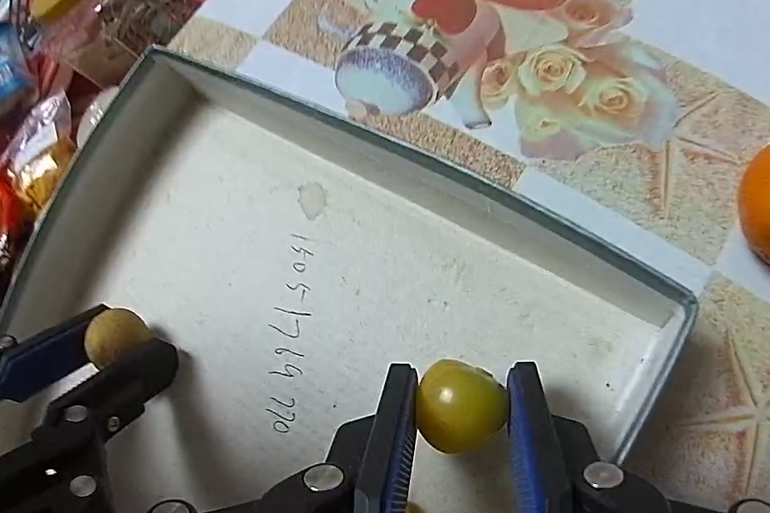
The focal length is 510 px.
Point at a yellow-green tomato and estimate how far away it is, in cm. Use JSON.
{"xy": [460, 398], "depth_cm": 11.2}
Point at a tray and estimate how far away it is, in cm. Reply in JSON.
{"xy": [211, 197], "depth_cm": 17.6}
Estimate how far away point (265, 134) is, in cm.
17.8
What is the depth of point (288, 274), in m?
0.160
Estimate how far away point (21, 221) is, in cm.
35.7
